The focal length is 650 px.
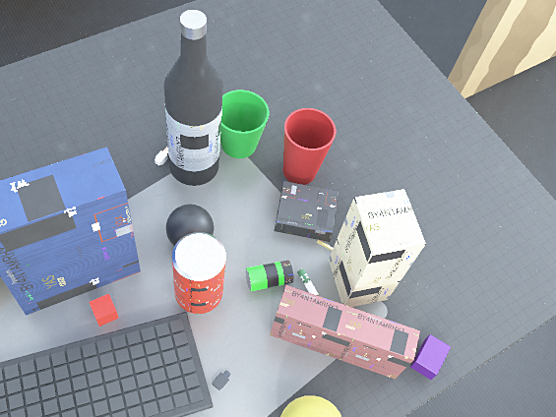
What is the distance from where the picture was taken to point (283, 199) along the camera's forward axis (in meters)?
0.956

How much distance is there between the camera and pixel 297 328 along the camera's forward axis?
2.715 ft

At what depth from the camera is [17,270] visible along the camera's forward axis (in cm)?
75.2

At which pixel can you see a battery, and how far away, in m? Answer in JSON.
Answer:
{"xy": [270, 275], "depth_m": 0.889}

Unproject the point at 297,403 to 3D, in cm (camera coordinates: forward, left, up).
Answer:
(77.9, -2.3, -23.4)

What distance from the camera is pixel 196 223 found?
88.0 cm

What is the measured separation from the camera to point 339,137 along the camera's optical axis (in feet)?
3.477

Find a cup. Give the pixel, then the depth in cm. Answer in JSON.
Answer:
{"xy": [306, 135], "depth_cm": 98.4}

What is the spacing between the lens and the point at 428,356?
86.3 cm

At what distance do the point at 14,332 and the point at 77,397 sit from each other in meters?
0.129

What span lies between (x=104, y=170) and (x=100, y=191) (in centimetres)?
2.7

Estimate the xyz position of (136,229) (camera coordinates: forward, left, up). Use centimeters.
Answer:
(93.6, 20.4, -3.0)

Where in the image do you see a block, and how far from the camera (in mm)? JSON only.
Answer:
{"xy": [103, 310], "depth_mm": 844}

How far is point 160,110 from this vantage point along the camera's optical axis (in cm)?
104.7

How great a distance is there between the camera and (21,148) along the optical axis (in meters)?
0.984

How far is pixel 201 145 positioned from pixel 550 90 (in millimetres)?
1553

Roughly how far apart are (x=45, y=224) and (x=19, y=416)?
0.253m
